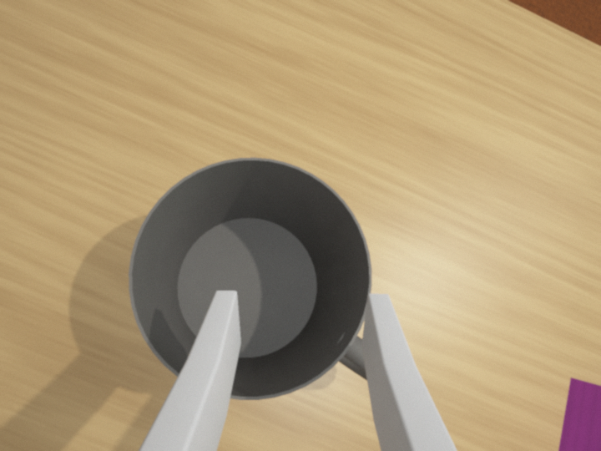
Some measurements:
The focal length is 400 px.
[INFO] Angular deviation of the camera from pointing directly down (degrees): 16
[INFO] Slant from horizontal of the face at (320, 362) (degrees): 85
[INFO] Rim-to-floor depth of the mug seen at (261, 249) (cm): 6.8
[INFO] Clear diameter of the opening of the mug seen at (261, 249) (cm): 8.7
